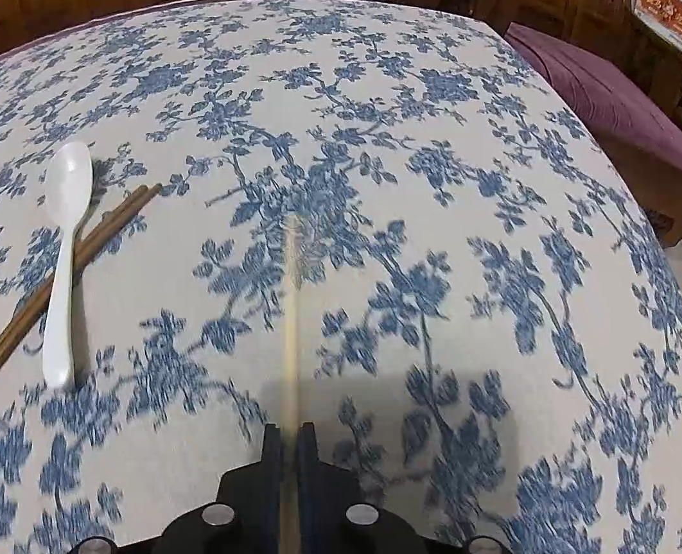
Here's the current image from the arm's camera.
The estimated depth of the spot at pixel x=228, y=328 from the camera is 15 centimeters.
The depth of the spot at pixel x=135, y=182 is 19 centimeters.
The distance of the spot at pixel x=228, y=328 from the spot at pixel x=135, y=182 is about 11 centimeters.
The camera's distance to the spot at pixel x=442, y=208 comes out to 20 centimeters.
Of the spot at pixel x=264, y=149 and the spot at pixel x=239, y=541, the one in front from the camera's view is the spot at pixel x=239, y=541.
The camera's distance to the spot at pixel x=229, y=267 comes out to 16 centimeters.
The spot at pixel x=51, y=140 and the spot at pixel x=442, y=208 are 27 centimeters apart.
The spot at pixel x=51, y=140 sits 23 centimeters from the camera.
